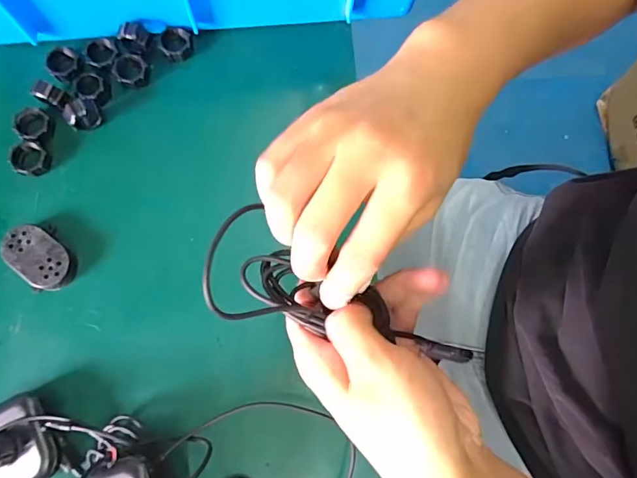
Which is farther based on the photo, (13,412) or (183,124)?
(183,124)

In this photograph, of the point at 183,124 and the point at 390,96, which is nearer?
the point at 390,96

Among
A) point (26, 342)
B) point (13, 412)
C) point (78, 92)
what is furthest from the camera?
point (78, 92)

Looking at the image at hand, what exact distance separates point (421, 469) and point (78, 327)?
0.267m

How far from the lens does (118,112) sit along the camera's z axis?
1.231 feet

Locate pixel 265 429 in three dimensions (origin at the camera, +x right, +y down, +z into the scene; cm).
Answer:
(-3.8, 13.7, 32.8)

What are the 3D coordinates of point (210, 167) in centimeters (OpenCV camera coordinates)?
(-9.0, -5.9, 37.9)

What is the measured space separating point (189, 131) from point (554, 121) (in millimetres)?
1083

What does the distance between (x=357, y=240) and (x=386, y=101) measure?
6.5cm

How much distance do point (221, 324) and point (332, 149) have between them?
19.3 cm

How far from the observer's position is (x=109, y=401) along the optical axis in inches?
12.70

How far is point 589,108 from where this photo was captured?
1140mm

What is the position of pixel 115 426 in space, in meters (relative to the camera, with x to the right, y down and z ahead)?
(-0.136, 0.126, 0.307)

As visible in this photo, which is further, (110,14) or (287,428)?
(110,14)

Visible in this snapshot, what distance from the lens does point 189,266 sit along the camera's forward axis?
349 millimetres

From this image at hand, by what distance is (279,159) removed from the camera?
20.6 centimetres

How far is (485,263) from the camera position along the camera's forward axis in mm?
467

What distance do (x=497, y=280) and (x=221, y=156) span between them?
0.972 ft

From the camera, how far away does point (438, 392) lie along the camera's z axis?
200mm

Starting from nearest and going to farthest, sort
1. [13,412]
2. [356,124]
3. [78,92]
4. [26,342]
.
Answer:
[356,124], [13,412], [26,342], [78,92]

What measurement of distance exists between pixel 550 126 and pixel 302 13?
39.54 inches

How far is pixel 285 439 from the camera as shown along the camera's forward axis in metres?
0.328

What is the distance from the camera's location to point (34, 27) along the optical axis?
1.204 ft
